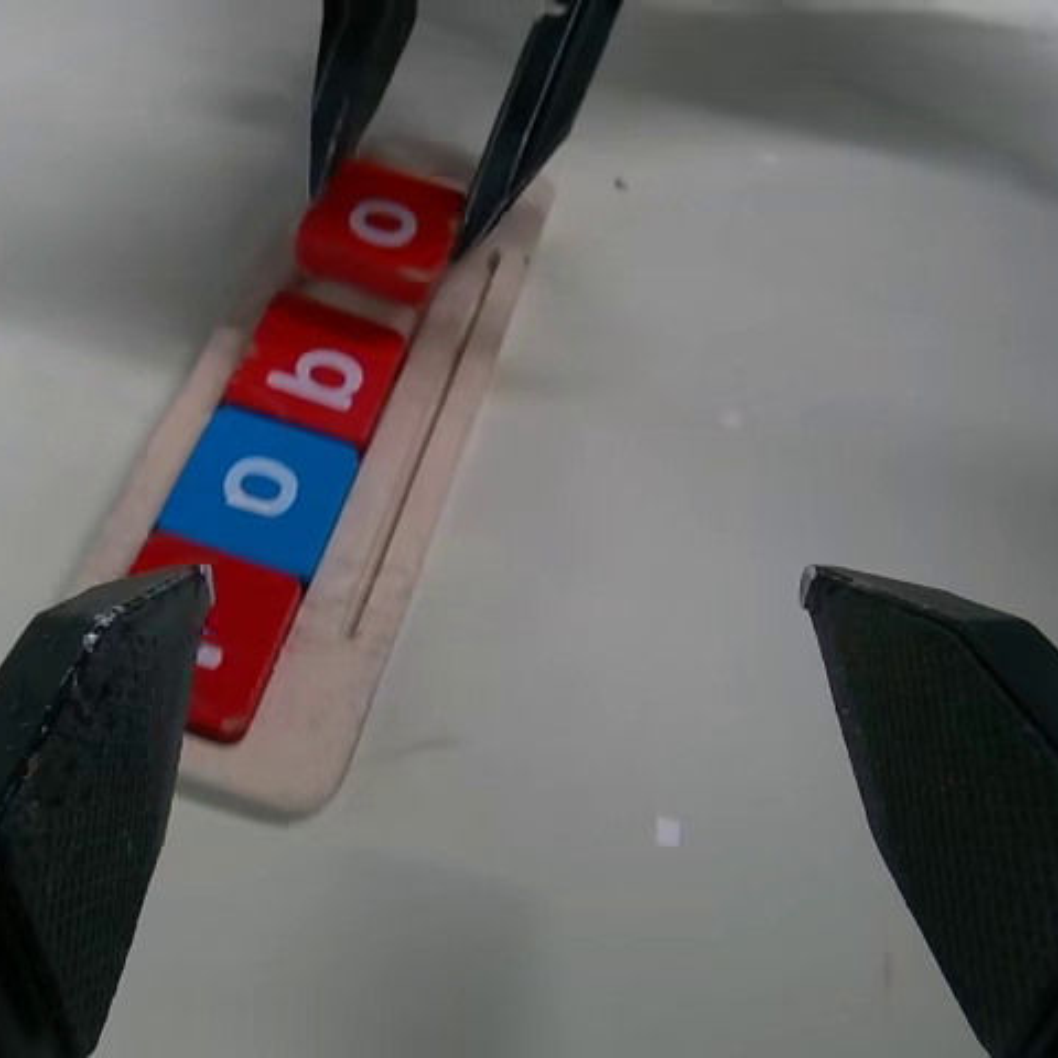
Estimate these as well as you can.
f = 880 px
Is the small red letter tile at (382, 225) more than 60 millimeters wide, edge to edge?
No.
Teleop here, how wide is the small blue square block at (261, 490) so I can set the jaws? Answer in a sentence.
The small blue square block at (261, 490) is approximately 31 millimeters in width.
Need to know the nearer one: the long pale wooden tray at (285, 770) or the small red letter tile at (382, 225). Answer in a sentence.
For the long pale wooden tray at (285, 770) versus the small red letter tile at (382, 225), closer to the camera is the long pale wooden tray.
